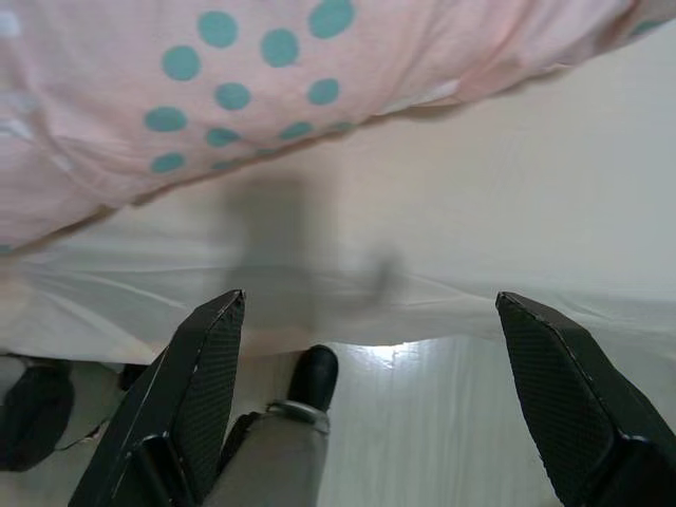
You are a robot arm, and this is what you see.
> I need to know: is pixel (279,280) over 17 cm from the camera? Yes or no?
yes
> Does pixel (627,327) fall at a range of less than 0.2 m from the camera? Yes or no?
no
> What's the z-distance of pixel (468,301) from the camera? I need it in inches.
10.6 in
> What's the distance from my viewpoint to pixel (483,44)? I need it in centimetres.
18.4 cm
